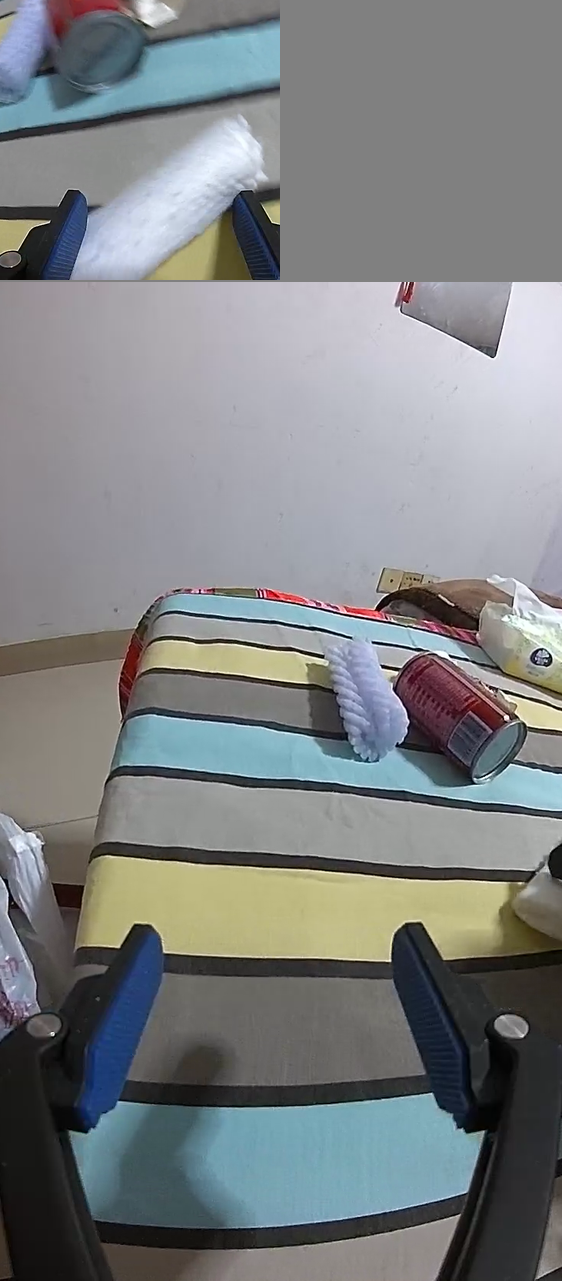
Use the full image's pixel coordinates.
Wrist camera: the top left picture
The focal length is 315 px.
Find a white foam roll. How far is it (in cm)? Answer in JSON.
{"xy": [163, 226], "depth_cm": 10.9}
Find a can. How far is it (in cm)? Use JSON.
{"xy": [97, 27], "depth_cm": 14.9}
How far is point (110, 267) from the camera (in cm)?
10.4
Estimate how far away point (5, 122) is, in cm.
19.5
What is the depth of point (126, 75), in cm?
17.8
